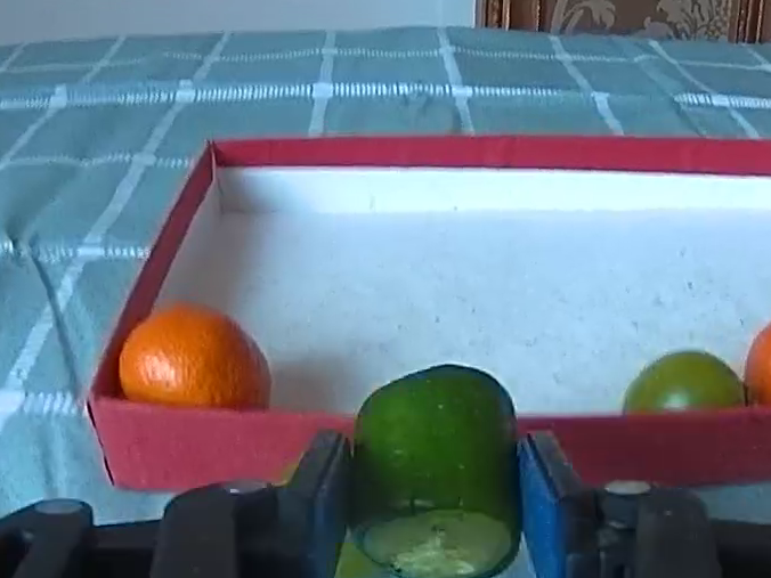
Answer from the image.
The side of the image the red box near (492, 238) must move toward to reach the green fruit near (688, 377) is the right.
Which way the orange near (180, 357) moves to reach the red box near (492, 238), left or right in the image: right.
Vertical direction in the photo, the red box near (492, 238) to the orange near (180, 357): down.
